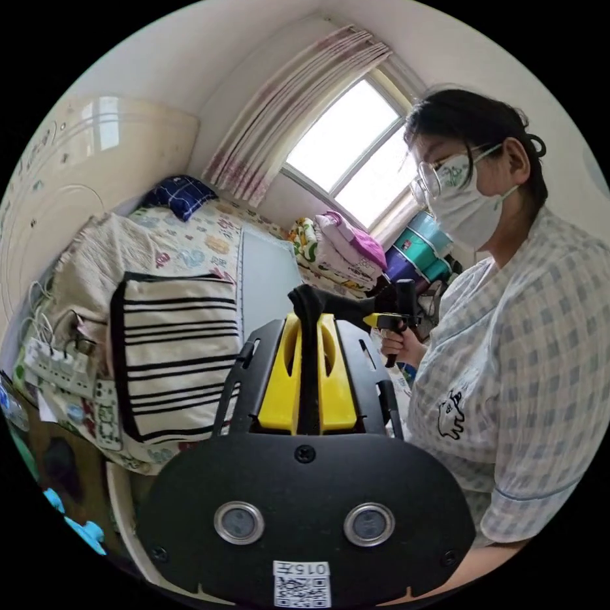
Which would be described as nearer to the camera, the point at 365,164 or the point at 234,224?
the point at 234,224

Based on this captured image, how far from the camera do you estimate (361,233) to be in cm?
221.3

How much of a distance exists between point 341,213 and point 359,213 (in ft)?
1.833

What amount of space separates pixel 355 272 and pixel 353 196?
1632 mm

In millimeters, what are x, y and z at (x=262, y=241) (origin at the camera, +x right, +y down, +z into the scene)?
(-474, -698, 1937)

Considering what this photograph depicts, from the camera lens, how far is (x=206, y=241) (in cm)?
130.2

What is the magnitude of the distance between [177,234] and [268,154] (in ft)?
5.258

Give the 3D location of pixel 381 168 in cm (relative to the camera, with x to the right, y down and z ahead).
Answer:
(132.6, -241.9, 256.0)

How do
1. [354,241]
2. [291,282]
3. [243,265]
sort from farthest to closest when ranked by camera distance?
[354,241]
[291,282]
[243,265]

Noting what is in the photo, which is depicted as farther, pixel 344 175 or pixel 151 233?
pixel 344 175

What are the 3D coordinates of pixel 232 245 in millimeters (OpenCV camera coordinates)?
(-639, -525, 1512)

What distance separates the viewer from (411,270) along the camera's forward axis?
106.24 inches

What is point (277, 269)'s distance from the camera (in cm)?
170.5

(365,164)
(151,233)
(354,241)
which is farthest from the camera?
(365,164)

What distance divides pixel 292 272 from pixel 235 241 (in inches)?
25.33

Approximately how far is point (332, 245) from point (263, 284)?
1060 millimetres

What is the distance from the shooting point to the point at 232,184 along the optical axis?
2.005 metres

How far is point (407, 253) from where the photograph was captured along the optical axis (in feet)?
9.077

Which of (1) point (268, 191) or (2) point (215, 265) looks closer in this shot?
(2) point (215, 265)

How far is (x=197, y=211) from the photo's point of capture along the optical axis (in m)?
1.551

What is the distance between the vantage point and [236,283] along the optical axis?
1.202 meters

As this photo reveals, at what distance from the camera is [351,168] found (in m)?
2.513

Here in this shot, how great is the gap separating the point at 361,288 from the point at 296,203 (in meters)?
1.586
